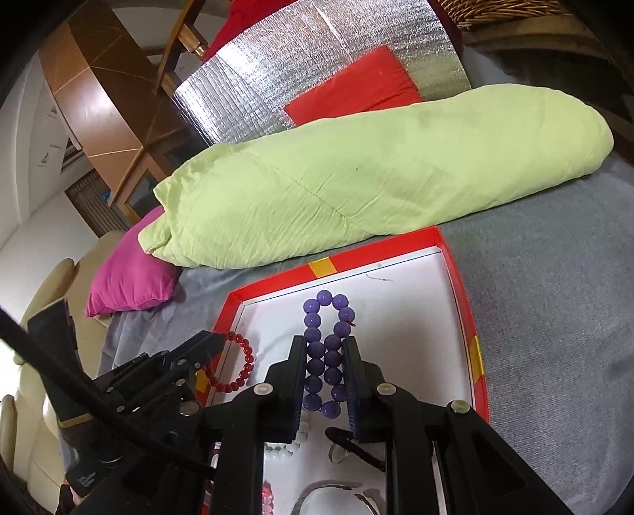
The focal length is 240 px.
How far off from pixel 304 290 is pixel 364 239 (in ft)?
0.313

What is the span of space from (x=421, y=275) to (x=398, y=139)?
0.149 metres

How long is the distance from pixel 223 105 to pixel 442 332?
0.982 m

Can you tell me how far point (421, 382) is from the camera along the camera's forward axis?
14.4 cm

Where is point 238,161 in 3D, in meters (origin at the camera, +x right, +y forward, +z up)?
(-0.123, 0.319, 0.176)

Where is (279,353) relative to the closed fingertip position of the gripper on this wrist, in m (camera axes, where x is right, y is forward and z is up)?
(-0.042, 0.102, -0.036)

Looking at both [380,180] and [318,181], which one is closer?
[380,180]

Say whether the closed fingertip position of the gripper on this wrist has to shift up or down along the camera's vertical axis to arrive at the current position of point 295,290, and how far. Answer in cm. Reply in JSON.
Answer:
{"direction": "up", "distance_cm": 2.4}

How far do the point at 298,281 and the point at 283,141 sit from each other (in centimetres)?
19.4

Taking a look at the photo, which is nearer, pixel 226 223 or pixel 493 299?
pixel 493 299

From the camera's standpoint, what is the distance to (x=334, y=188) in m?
0.264

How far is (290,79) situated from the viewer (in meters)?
0.610

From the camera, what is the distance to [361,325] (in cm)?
20.4

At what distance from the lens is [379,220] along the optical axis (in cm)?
26.7

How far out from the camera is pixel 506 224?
0.191m

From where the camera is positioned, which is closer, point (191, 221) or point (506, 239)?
point (506, 239)

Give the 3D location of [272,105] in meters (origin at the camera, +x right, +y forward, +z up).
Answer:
(-0.174, 0.690, 0.615)

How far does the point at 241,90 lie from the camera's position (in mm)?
644

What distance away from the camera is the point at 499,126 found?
0.165 m

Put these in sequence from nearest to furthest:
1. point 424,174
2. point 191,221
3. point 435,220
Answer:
point 424,174 → point 435,220 → point 191,221

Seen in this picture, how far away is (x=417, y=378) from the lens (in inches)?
5.80

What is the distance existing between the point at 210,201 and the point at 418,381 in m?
0.347

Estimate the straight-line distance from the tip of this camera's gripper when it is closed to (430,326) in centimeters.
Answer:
9.0

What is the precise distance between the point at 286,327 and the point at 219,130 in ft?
2.951

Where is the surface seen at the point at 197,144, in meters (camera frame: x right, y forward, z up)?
(-0.528, 0.827, 0.576)

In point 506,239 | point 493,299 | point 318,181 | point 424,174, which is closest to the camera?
point 493,299

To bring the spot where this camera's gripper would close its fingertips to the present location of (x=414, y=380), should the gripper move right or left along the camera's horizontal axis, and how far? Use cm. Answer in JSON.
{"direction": "right", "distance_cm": 6.2}
